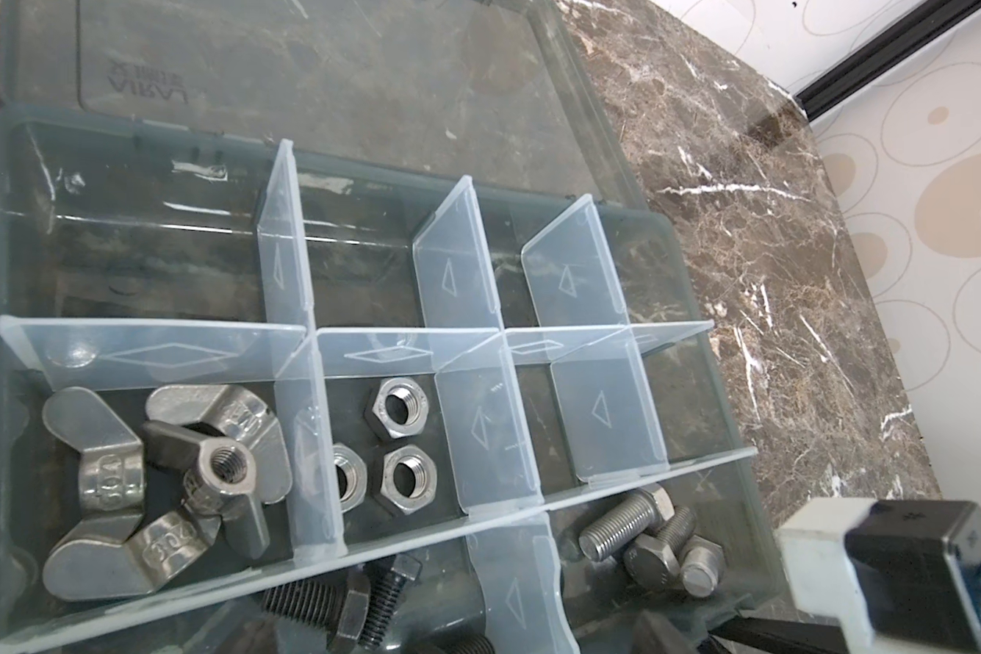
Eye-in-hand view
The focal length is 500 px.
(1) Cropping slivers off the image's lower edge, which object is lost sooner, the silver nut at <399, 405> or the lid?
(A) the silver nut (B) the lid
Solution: A
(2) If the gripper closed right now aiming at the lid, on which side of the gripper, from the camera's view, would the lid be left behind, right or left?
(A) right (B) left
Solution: B
